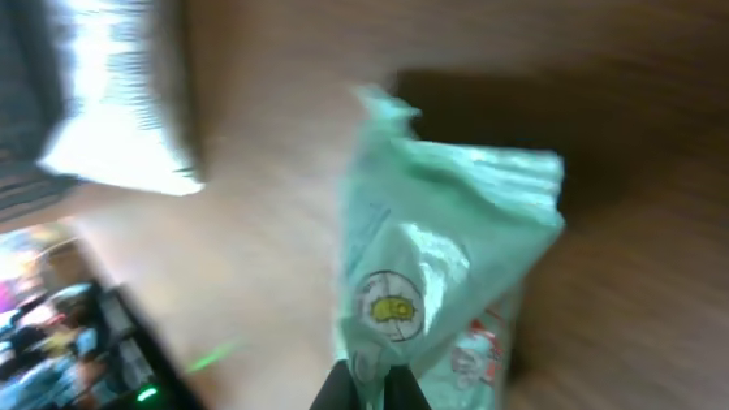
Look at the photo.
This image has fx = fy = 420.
Question: how to center the jaws on the pale green pouch at (x=454, y=223)? left or right, up or down, how much
[a] 21 millimetres to the right, 31 millimetres up
[b] 21 millimetres to the left, 31 millimetres up
[c] 21 millimetres to the right, 31 millimetres down
[d] 21 millimetres to the left, 31 millimetres down
Answer: [a]

Question: Project the fingertip-to-pale green pouch at (x=454, y=223) vector onto the approach axis: how long is it?
[a] 19 millimetres
[b] 42 millimetres
[c] 9 millimetres
Answer: [a]

